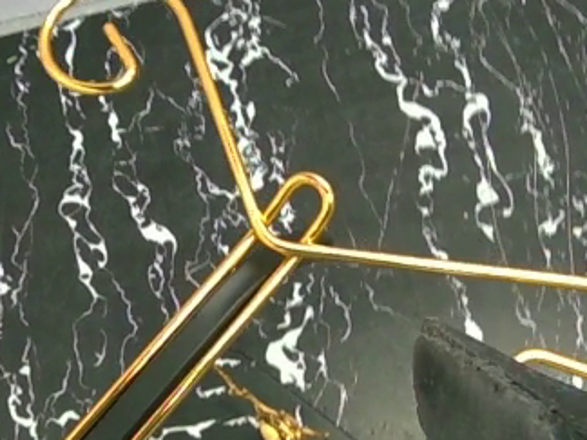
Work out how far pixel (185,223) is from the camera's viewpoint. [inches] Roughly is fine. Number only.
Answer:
21
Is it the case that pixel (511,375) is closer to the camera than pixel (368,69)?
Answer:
yes
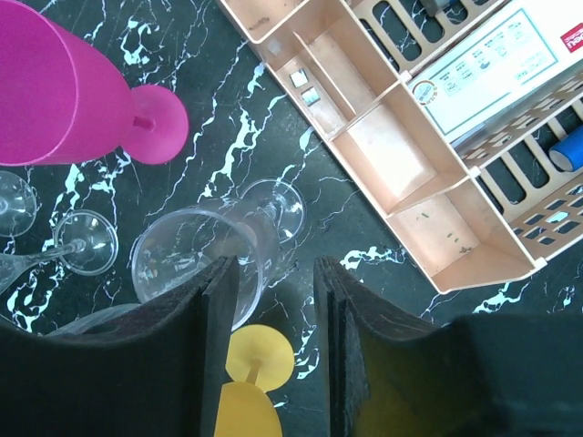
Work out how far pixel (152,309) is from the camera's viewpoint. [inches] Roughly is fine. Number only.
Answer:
3
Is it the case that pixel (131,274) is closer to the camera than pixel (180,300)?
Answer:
no
